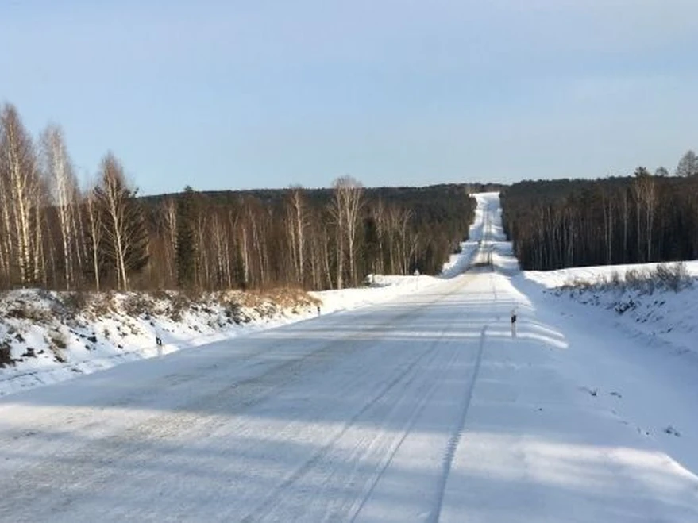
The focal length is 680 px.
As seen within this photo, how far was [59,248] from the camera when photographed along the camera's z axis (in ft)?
201

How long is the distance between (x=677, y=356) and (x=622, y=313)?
751 centimetres

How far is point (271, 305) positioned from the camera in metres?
29.5

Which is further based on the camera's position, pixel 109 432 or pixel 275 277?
pixel 275 277

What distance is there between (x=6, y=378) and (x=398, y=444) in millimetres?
8347

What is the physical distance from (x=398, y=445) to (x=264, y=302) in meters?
22.3

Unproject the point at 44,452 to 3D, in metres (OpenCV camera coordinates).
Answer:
(-3.19, 2.00, 7.11)

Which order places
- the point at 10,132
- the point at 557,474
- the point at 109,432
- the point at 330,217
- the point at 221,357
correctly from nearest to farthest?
the point at 557,474
the point at 109,432
the point at 221,357
the point at 10,132
the point at 330,217

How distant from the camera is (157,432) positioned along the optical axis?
25.9 feet

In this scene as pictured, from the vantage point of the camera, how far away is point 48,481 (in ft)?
20.0

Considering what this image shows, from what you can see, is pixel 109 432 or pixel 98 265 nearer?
pixel 109 432

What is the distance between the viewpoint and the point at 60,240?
6030 centimetres

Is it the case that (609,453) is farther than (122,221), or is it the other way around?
(122,221)

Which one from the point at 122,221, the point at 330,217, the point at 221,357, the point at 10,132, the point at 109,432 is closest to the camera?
the point at 109,432

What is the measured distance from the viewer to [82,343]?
15636 mm

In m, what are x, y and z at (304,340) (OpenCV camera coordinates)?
(-1.19, 2.12, 18.14)

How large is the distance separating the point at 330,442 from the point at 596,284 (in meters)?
28.5

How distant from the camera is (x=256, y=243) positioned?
3059 inches

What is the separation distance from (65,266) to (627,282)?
39.4 m

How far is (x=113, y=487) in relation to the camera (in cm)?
590

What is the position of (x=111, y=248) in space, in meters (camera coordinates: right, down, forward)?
(-17.16, -0.97, 49.07)

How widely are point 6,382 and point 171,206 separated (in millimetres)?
56370

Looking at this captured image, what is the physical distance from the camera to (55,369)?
44.2 ft
